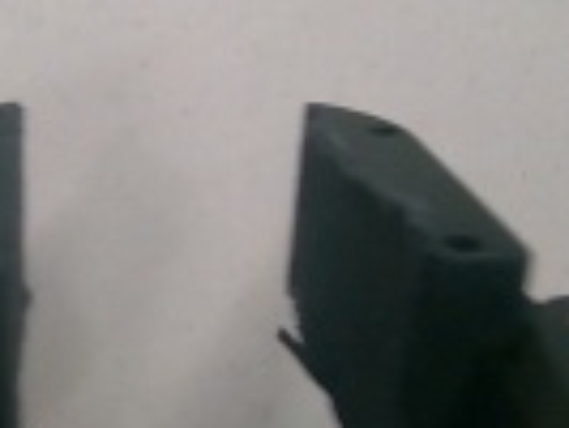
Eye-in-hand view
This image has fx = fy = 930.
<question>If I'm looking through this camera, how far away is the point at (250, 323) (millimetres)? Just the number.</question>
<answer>137</answer>
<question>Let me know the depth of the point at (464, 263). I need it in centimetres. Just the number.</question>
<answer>8.3</answer>
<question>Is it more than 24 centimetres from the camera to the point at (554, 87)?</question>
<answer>no</answer>
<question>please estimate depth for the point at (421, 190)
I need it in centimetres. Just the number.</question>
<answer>9.3</answer>
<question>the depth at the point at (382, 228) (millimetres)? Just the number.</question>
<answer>91</answer>
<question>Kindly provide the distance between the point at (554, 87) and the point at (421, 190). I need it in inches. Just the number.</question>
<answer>3.2</answer>
